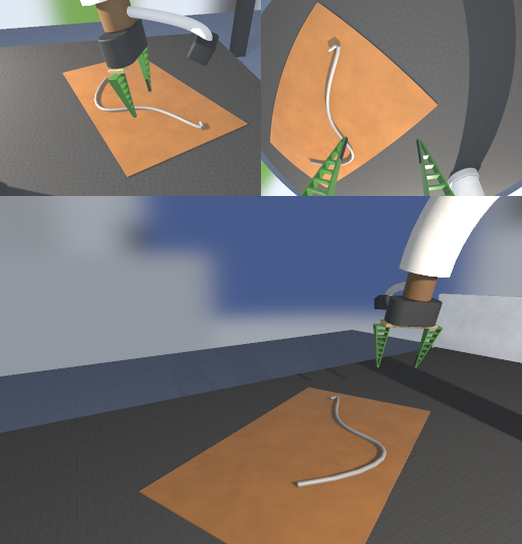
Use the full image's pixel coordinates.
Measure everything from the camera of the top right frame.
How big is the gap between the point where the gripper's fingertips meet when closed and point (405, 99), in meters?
0.097

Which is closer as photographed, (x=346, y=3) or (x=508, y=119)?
(x=346, y=3)

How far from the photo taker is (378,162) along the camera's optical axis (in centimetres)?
27.2

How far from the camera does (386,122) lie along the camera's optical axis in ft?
0.742

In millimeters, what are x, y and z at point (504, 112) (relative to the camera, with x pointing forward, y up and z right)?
(202, -30, 236)

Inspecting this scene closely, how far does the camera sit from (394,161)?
0.267m

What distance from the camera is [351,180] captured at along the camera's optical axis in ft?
1.045

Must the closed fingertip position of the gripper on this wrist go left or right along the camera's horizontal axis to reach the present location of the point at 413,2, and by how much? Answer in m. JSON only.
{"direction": "right", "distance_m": 0.042}

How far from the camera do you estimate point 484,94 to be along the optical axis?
0.194 metres

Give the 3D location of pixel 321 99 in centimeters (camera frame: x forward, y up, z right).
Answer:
(22.1, -0.2, -13.1)

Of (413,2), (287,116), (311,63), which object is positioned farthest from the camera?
(287,116)

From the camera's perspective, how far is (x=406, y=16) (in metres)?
0.162

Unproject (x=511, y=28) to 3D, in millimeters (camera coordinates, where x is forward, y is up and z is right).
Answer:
(141, 124, 217)

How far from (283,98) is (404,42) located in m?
0.284

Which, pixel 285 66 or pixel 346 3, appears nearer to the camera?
pixel 346 3

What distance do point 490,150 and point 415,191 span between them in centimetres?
24.0

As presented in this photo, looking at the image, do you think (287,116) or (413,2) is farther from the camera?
(287,116)

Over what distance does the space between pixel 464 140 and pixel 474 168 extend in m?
0.129

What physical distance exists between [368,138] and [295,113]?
0.584 feet

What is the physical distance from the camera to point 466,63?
0.586ft

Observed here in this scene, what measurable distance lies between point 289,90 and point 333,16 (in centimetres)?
17.7

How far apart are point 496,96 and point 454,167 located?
7.60 inches

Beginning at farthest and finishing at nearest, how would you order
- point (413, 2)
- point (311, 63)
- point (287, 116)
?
1. point (287, 116)
2. point (311, 63)
3. point (413, 2)

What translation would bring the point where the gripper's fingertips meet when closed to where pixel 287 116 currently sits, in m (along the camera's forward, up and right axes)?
(0.124, -0.003, -0.245)

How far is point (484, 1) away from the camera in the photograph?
0.134 meters

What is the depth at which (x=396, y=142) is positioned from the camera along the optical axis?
245 millimetres
